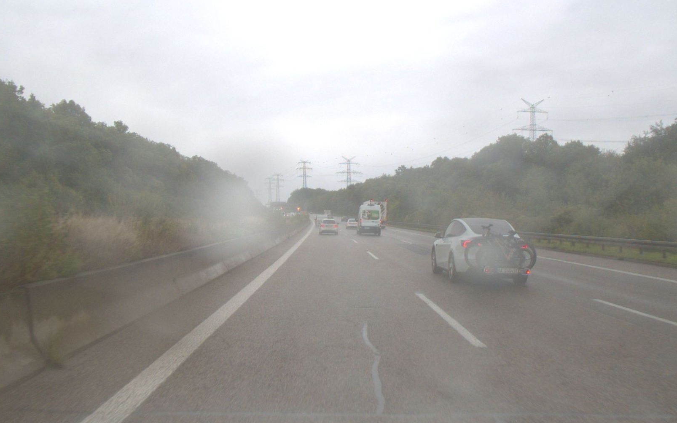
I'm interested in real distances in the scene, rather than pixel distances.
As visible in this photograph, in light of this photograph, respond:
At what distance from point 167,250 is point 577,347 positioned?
778 centimetres

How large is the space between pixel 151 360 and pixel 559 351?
479 cm

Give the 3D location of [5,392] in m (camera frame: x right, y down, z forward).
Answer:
(-2.77, 1.44, 5.68)

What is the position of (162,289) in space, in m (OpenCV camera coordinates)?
(-3.00, 1.26, 11.62)

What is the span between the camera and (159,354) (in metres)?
7.69

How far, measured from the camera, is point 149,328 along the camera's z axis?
30.8ft

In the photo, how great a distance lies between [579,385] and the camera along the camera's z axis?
21.6ft

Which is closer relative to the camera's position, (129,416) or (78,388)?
(129,416)

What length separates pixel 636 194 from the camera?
45.3m

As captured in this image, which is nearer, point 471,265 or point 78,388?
point 78,388

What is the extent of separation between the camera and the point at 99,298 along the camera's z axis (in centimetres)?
865

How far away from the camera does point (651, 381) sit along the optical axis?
6.72 metres

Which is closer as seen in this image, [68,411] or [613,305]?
[68,411]

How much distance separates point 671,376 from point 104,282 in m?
6.76

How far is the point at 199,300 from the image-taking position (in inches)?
500

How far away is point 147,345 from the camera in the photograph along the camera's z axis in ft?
27.0

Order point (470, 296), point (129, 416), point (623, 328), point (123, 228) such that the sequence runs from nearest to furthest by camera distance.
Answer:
point (129, 416) → point (623, 328) → point (123, 228) → point (470, 296)

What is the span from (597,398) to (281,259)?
20.4m

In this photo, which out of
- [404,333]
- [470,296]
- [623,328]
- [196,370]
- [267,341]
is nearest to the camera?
[196,370]

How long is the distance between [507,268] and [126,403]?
1053 cm

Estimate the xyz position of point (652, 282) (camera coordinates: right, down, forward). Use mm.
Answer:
(8246, 1790, 17743)

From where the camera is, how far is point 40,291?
6933 millimetres

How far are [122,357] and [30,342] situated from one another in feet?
3.59
